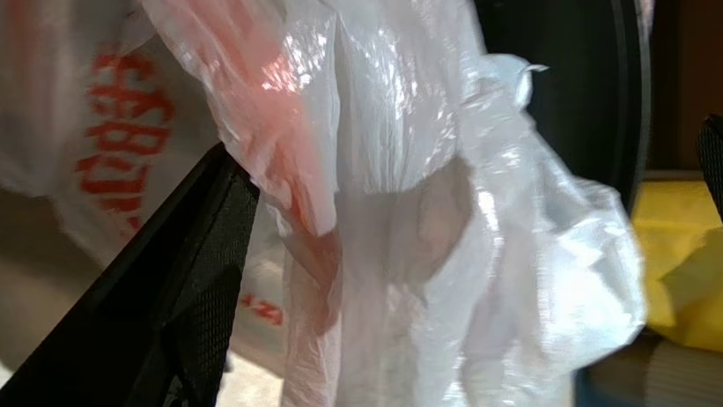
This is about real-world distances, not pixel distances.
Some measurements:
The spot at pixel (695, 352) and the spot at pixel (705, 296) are 113mm apart.
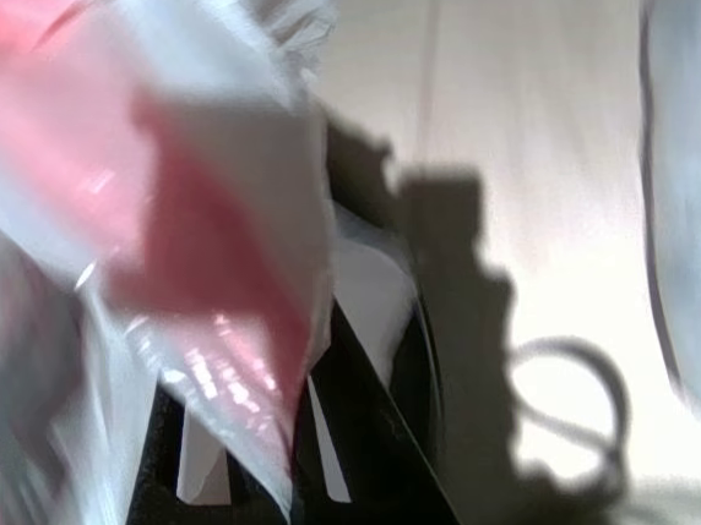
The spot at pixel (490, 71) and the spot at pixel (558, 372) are 193mm apart.
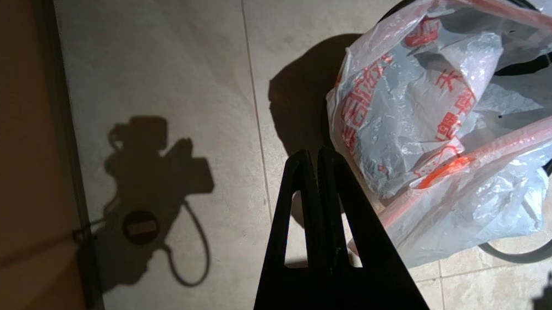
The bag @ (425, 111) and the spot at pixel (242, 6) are 386mm apart.
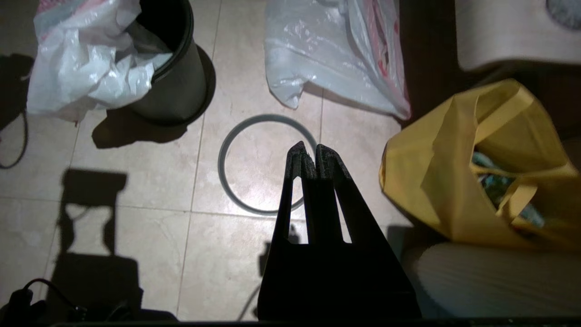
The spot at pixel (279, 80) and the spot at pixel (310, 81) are 74mm apart.
